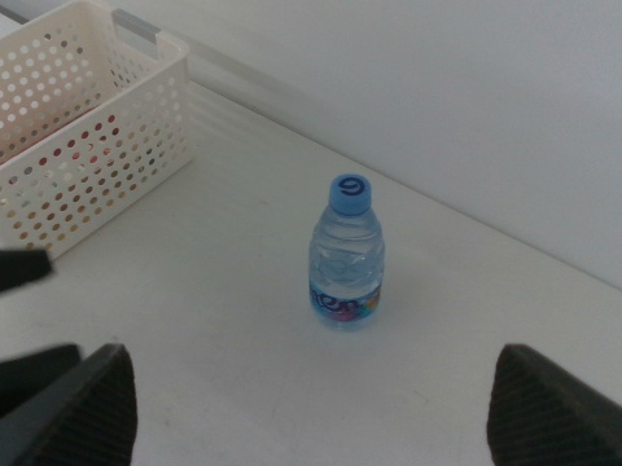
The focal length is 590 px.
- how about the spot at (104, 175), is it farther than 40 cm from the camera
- Yep
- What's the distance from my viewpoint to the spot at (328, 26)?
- 60.4 cm
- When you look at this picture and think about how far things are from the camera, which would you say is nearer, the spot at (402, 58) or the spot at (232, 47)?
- The spot at (402, 58)
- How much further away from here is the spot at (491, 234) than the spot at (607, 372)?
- 9.8 cm
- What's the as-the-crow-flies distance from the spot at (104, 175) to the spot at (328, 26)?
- 27.3 cm
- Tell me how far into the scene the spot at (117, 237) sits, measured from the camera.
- 60.8 cm
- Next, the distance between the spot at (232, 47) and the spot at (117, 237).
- 28.3 cm
